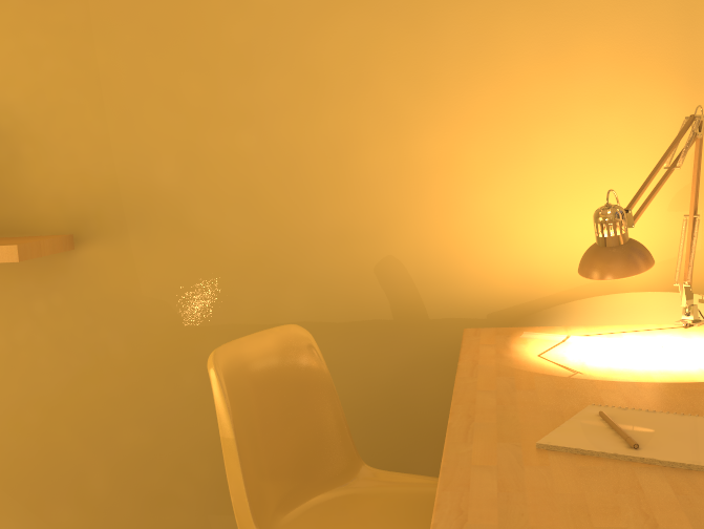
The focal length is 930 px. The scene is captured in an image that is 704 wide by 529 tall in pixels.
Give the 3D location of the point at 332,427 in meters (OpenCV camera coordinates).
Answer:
(-0.04, 0.35, 2.01)

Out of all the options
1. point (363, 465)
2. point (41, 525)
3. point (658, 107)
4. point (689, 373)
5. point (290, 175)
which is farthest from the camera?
point (41, 525)

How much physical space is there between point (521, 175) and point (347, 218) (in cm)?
43

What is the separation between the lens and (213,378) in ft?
5.62

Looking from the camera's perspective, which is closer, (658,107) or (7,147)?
(658,107)

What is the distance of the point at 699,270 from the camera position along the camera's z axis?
221 centimetres

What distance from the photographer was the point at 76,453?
2496 millimetres

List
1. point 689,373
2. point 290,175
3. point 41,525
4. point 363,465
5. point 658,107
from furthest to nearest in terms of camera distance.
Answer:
1. point 41,525
2. point 290,175
3. point 658,107
4. point 363,465
5. point 689,373

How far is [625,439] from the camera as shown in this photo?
1.25m

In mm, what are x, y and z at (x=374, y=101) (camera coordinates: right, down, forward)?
(52, -391, 2271)

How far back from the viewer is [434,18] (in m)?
2.23

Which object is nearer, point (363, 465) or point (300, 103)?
point (363, 465)

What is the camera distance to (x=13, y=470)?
2531 millimetres

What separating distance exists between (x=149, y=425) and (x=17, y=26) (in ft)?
3.59

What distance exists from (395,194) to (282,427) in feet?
2.25

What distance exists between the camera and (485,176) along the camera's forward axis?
7.39 feet

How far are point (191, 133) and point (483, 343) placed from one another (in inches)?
36.0

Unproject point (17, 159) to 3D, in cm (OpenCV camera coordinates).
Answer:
(-88, -28, 242)

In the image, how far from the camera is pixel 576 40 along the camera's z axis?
2.19 metres

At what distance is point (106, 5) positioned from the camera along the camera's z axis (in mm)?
2341

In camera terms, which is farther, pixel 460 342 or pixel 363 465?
pixel 460 342

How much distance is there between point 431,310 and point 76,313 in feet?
3.10

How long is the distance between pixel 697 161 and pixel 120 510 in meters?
1.70
